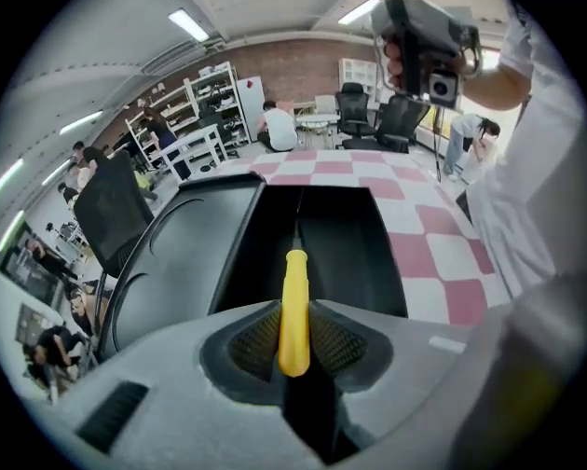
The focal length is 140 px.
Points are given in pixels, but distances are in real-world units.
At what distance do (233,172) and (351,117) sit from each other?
2469mm

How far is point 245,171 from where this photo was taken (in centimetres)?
34.7

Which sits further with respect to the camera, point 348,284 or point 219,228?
point 348,284

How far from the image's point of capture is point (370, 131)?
150.9 cm

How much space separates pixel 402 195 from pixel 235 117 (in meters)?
4.027

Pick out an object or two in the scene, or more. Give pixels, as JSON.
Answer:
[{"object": "yellow handle", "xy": [293, 310]}]

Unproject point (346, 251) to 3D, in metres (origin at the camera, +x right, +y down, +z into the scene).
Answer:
(0.070, 0.022, 0.180)

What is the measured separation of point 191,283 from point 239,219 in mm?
69

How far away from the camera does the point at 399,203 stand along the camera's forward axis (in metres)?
0.207

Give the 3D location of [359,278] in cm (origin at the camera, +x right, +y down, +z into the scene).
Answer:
(7.8, 5.2, 15.5)

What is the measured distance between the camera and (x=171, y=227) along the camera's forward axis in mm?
134

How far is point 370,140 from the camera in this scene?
1.303 meters

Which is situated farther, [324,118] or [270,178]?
[324,118]

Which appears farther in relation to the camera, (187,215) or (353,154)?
(353,154)

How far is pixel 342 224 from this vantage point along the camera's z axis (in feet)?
0.673

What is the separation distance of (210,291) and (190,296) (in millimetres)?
18

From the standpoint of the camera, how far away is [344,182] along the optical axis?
10.21 inches

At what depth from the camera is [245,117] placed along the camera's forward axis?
2666 mm
